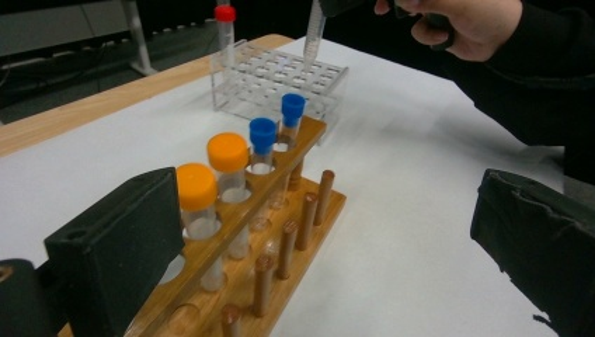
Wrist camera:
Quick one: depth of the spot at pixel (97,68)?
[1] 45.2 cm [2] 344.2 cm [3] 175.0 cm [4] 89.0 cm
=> 3
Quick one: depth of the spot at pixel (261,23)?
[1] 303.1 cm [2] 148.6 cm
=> 2
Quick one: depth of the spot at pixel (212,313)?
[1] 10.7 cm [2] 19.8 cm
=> 2
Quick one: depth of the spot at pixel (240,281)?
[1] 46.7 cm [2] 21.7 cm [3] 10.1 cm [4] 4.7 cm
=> 2
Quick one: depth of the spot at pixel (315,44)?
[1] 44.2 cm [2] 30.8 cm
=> 2
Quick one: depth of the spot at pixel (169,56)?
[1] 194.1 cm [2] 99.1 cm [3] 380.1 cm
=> 1
